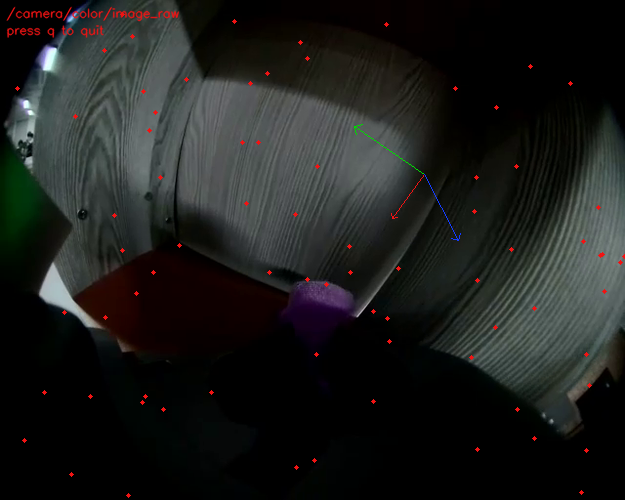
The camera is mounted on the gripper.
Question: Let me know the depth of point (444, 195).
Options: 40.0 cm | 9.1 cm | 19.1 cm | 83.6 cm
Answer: 9.1 cm

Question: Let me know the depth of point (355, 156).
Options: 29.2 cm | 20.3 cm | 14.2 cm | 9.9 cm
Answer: 9.9 cm

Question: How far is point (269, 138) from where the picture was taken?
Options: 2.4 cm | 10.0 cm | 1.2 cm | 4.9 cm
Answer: 10.0 cm

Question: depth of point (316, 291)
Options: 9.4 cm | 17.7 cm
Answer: 9.4 cm

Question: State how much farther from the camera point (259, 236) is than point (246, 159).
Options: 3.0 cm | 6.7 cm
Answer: 3.0 cm

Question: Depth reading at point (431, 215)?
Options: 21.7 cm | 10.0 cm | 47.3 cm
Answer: 10.0 cm

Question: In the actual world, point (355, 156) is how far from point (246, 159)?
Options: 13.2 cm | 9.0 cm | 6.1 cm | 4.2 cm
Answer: 9.0 cm

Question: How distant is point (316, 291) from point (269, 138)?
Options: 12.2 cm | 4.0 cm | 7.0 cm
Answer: 12.2 cm

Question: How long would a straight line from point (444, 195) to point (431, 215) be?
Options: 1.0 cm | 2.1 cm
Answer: 2.1 cm

